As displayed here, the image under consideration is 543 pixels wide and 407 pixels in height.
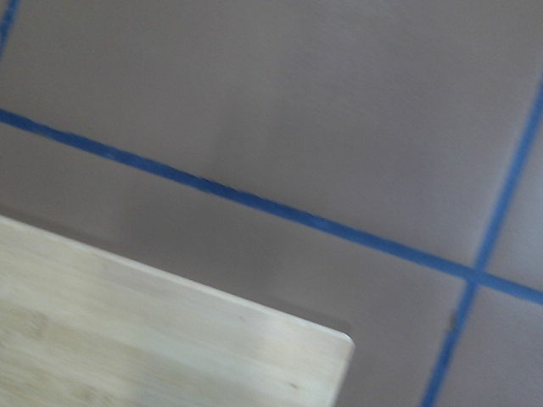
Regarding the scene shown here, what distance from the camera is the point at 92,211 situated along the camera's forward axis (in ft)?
0.972

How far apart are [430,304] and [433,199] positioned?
0.079m

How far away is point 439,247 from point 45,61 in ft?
1.088

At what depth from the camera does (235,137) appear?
29.9cm

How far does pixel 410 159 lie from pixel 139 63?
219 millimetres

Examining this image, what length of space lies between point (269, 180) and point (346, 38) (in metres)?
0.124

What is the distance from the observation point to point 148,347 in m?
0.282

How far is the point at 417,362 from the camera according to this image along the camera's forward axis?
0.294m

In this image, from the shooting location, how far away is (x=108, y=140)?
0.298 m

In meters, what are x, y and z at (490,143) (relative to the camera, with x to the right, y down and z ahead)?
(0.166, -0.045, 0.299)

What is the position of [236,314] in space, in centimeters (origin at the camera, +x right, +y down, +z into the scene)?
(-2.6, 8.1, 28.3)

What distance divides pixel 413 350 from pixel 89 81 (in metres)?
0.319

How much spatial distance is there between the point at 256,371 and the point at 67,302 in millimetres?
145

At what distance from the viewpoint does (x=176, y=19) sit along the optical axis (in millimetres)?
301

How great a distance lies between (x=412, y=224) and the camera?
0.974 feet

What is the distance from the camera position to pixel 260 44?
0.301 meters

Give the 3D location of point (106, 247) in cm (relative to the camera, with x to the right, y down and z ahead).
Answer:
(-12.5, 3.4, 29.6)

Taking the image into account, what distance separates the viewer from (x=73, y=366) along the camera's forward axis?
11.11 inches
